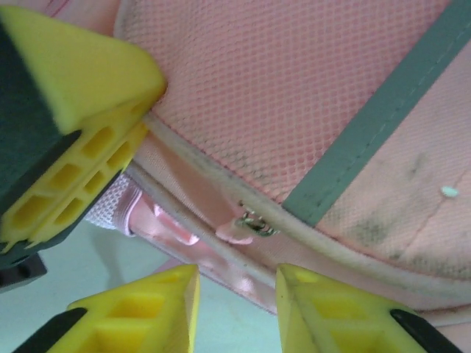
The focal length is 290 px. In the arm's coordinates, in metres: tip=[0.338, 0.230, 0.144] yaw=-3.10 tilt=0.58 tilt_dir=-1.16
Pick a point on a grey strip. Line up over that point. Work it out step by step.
Grey strip: pixel (369, 125)
Going straight down, the gripper lands at: (245, 270)
Offset right in the image ≈ 0.039 m
Offset up in the image ≈ 0.046 m
Image right, in the arm's axes = (cos(yaw), sin(yaw)) = (cos(-3.10), sin(-3.10)) = (-0.999, -0.042)
Image up, in the arm's axes = (-sin(yaw), cos(yaw)) = (0.042, -0.999)
Move = offset right · image right + offset up · image up = 0.039 · (-0.999, -0.042) + 0.046 · (0.042, -0.999) = (-0.037, -0.048) m
New position = tip + move = (0.338, 0.230) + (-0.037, -0.048) = (0.301, 0.182) m
Length of the move = √((-0.037)² + (-0.048)²) = 0.061 m
Lined up before moving (within 0.02 m)? 0.061 ≥ 0.02, so no
